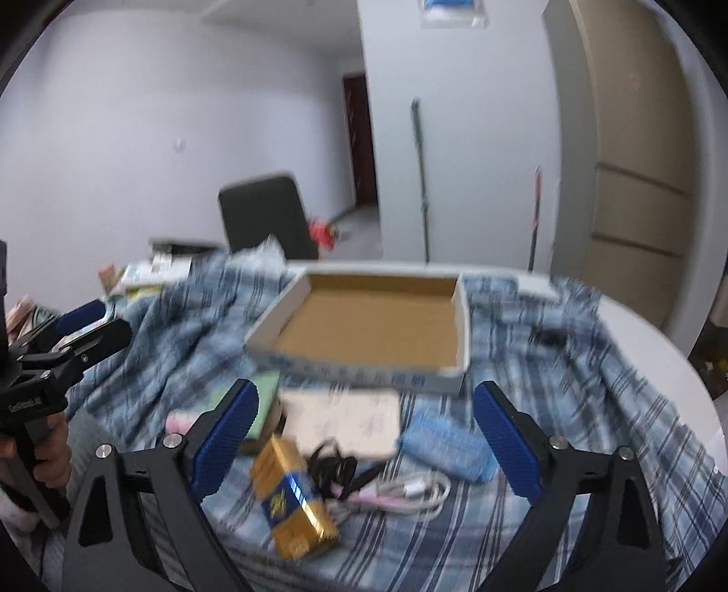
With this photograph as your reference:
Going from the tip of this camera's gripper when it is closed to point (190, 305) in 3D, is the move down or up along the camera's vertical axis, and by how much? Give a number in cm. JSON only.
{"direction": "up", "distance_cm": 3.4}

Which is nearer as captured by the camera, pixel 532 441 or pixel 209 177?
pixel 532 441

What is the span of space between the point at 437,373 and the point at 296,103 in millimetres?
3213

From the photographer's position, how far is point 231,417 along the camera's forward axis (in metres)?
0.078

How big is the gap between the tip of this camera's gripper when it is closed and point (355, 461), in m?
0.095

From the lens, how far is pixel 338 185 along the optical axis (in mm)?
3605

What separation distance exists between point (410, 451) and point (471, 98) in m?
1.411

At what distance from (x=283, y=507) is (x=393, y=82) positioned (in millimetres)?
1540

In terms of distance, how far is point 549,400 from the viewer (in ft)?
0.749

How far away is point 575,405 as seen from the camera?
0.678ft

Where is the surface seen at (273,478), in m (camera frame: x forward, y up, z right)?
(0.160, -0.122, -0.062)

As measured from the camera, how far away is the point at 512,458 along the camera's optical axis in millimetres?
68

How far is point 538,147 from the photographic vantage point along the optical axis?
3.189 feet

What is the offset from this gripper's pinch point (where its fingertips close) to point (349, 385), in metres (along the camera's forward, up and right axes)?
(0.153, -0.048, -0.015)

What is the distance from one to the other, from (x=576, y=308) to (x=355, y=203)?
13.832 ft

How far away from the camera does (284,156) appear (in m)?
2.440

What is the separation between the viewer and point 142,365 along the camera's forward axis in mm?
324

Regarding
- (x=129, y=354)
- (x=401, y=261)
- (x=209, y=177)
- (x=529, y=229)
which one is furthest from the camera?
(x=209, y=177)

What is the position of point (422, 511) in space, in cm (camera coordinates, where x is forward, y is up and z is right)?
(16.2, -15.3, 4.5)

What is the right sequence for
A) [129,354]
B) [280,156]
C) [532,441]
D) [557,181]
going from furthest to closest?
[280,156]
[557,181]
[129,354]
[532,441]

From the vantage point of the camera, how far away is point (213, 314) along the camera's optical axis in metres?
0.404

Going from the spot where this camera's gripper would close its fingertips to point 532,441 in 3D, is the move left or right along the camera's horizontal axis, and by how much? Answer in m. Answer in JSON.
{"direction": "right", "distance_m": 0.048}

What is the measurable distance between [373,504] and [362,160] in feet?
14.049

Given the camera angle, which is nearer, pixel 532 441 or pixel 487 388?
pixel 532 441

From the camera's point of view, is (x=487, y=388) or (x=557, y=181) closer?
(x=487, y=388)

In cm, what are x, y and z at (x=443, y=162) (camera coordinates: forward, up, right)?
(120.2, 68.9, 39.3)

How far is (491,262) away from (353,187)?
3229mm
